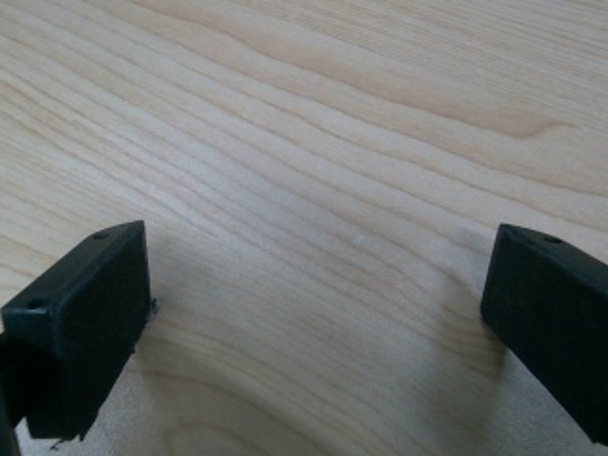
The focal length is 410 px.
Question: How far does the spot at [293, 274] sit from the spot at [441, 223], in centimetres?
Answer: 4.3

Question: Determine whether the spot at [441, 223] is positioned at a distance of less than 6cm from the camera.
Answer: No.

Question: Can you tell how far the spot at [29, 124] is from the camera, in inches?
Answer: 4.9

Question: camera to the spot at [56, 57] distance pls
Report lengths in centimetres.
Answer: 13.7

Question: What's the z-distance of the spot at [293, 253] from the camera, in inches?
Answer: 4.3

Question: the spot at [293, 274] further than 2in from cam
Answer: Yes.

